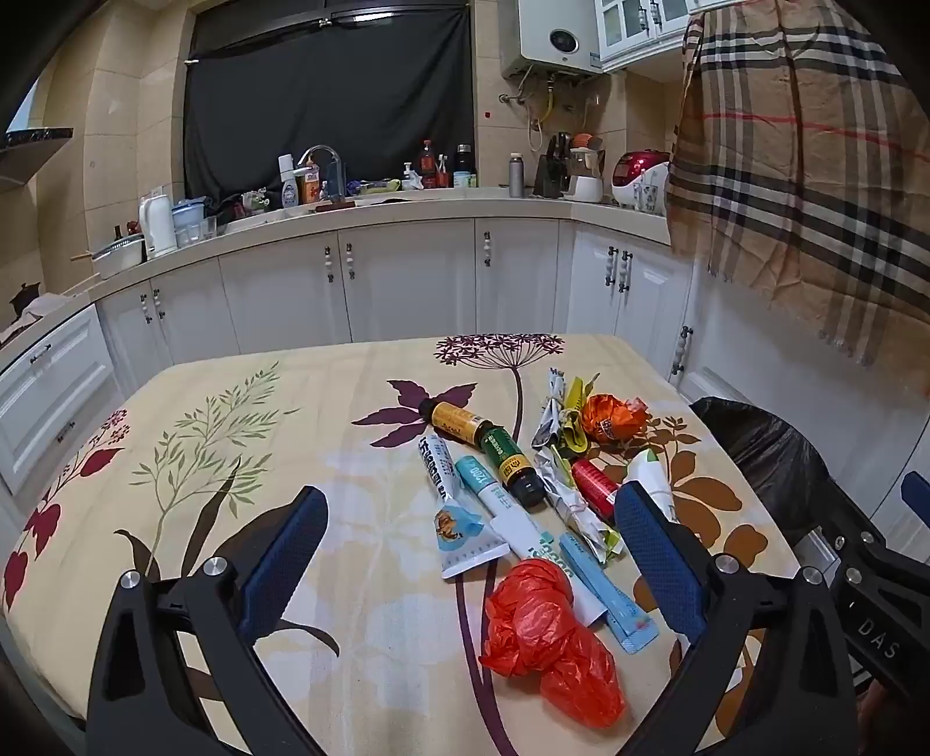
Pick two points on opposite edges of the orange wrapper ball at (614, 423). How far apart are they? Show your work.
True size ≈ 3.7 cm
Edge pixels: (614, 396), (614, 441)
Apparent size = 441 − 396 = 45 px
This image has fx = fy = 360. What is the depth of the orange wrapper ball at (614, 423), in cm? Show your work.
Depth = focal length × true size / apparent size = 360 × 3.7 / 45 = 29.6 cm
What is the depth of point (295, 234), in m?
0.938
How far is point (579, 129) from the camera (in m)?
1.337
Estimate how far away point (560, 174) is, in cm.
128.4
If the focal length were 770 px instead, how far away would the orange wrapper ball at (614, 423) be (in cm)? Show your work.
Depth = focal length × true size / apparent size = 770 × 3.7 / 45 = 63.3 cm
